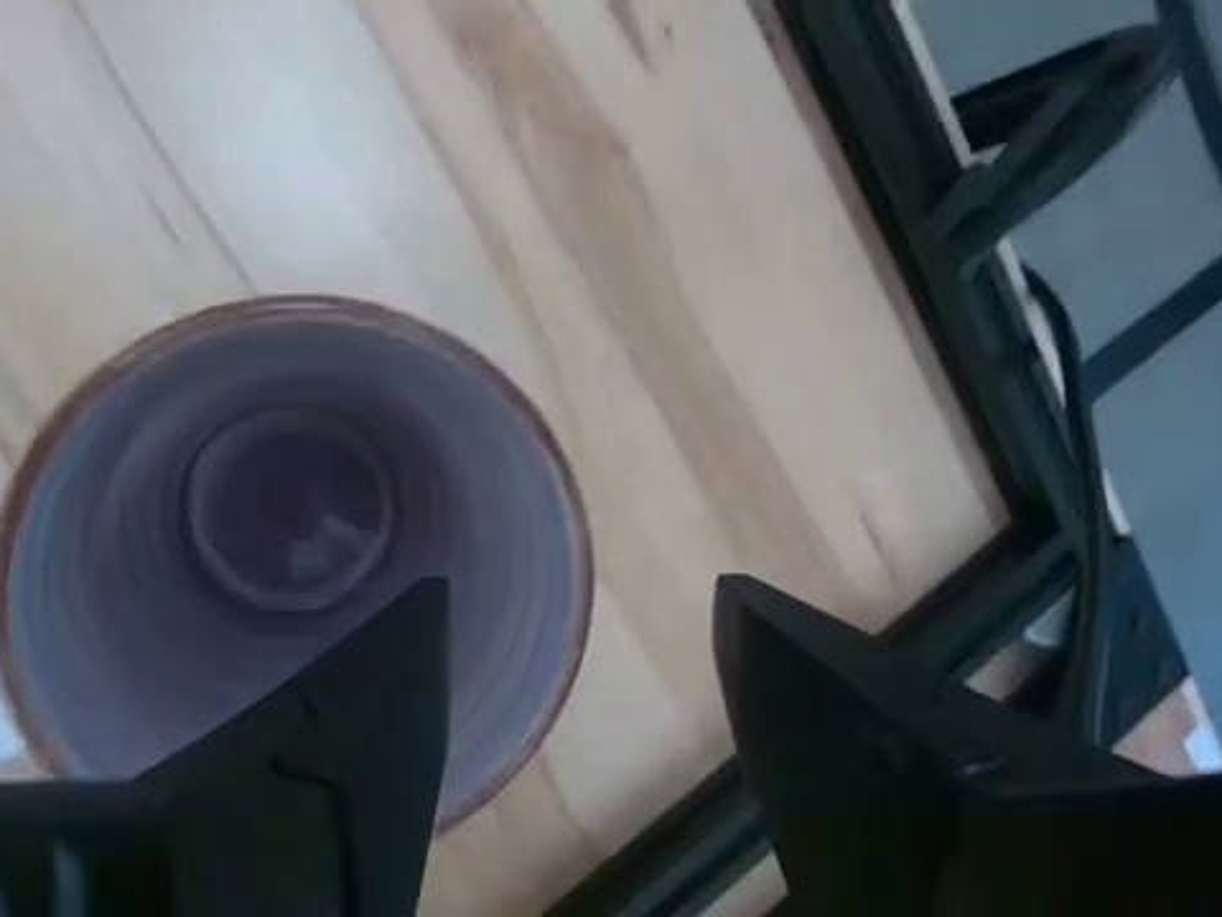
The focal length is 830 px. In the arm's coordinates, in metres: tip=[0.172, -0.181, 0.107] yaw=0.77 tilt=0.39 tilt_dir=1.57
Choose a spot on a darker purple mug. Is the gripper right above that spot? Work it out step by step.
Darker purple mug: at (286, 551)
Spot straight below the gripper: (421, 494)
Offset right in the image: about -0.037 m
Offset up in the image: about -0.013 m
Image right, in the arm's axes = (cos(yaw), sin(yaw)) = (cos(0.77), sin(0.77)) = (0.718, 0.696)
Image up, in the arm's axes = (-sin(yaw), cos(yaw)) = (-0.696, 0.718)
Move = offset right * image right + offset up * image up = -0.037 * (0.718, 0.696) + (-0.013) * (-0.696, 0.718) = (-0.018, -0.035) m
New position = tip + move = (0.172, -0.181) + (-0.018, -0.035) = (0.154, -0.216) m
Length of the move = sqrt((-0.018)^2 + (-0.035)^2) = 0.039 m
Lined up (within 0.02 m)? 0.039 >= 0.02, so no
